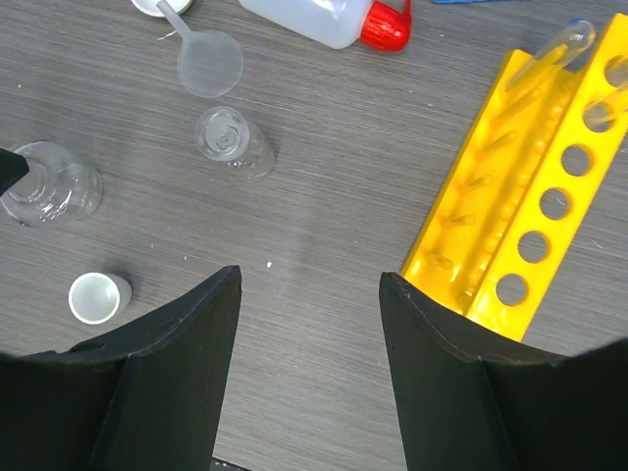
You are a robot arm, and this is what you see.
the red-capped bottle located at (329,15) minus the yellow holed rack located at (530,216) depth: 2.2in
line length the red-capped bottle located at (329,15) to the yellow holed rack located at (530,216): 8.5in
camera range to the funnel located at (208,61): 14.3in
viewer distance to the surface at (83,178): 13.2in
the funnel located at (208,61) / the surface at (163,430) distance: 14.1in
